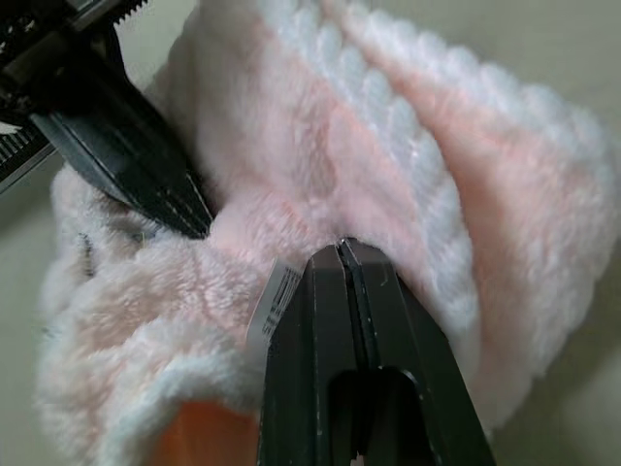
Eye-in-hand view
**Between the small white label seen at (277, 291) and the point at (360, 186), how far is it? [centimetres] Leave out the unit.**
3

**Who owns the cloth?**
I can't tell from the photo who owns it.

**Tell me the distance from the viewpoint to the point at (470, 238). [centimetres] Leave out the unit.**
8

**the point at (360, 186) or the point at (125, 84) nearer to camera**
point at (360, 186)

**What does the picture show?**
Two black gripper tools are at a fluffy pale pink cloth with white trim, which lies on a plain surface.

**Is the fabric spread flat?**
No, it is bunched up and folded over.

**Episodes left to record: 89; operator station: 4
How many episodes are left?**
89 episodes

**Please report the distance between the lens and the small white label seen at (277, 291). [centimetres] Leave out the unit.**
9

